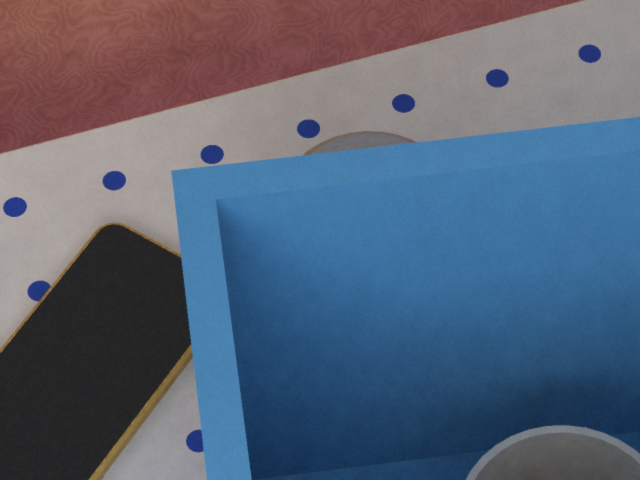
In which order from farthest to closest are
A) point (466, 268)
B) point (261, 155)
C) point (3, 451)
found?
point (261, 155), point (3, 451), point (466, 268)

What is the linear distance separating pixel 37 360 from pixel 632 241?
0.285m

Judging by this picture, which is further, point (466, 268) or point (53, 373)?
point (53, 373)

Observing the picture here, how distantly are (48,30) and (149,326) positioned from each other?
268 millimetres

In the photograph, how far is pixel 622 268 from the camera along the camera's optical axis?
0.812m

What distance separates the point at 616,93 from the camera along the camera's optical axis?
40.52 inches

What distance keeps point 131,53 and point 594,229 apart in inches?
18.71

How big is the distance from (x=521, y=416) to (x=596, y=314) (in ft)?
0.269

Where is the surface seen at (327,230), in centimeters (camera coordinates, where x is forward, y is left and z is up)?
(76.2, -0.3, 0.3)

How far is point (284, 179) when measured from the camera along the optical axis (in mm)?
740

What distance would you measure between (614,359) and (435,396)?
0.073m

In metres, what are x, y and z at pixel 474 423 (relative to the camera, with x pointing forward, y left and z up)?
(0.903, -0.064, -0.076)

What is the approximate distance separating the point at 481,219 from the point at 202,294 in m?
0.112

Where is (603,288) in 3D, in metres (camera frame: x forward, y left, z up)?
(0.823, -0.107, -0.018)

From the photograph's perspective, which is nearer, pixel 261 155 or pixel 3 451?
pixel 3 451

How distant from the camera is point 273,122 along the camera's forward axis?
40.24 inches

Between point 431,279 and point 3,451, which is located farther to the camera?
point 3,451

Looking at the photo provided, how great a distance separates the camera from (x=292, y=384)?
854 mm

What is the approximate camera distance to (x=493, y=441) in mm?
920

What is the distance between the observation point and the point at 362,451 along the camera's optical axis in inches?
35.89

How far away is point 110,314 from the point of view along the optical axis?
3.143 ft

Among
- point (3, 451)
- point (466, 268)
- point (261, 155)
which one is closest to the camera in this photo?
point (466, 268)

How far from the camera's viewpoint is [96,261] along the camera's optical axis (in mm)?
972
